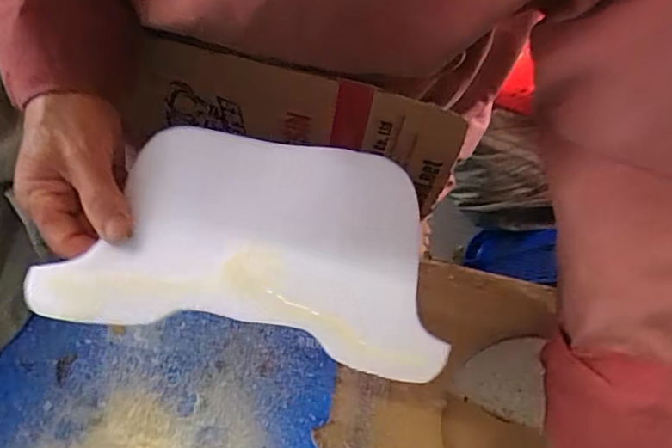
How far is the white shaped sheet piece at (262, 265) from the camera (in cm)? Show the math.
Endpoints: (27, 273), (450, 351)
True span ≈ 27.2 cm
Span in the image = √((450 − 27)² + (351 − 273)²) = 430 px
Focal length ≈ 540 px
Depth = focal length × true span / span in the image = 540 × 27.2 / 430 = 34.2 cm
